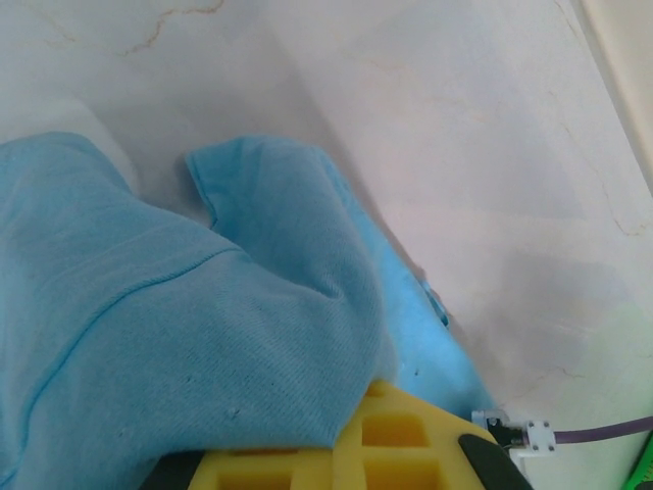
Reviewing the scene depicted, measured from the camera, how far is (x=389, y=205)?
0.288m

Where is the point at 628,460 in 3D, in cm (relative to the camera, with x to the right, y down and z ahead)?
(39.6, 28.5, 52.3)

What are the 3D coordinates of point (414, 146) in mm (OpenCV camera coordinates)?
(64, -71, 292)

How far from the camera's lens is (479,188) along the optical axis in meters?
0.329

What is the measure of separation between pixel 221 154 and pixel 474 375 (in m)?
0.271

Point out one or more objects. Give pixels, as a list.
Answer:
- blue cloth [205,327]

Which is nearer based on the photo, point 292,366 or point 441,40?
point 292,366

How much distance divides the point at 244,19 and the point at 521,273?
310 millimetres

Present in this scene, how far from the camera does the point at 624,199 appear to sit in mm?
435

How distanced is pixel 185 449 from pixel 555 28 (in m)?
0.423

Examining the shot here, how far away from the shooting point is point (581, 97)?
37.6cm

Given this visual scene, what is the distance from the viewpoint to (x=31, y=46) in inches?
7.18

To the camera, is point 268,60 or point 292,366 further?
point 268,60

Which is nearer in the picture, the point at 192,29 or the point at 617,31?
the point at 192,29

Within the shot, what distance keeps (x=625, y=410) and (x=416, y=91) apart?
0.498m

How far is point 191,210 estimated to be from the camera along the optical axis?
222mm

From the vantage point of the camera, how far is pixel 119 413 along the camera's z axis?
0.064 meters

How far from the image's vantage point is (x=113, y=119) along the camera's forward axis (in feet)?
0.661
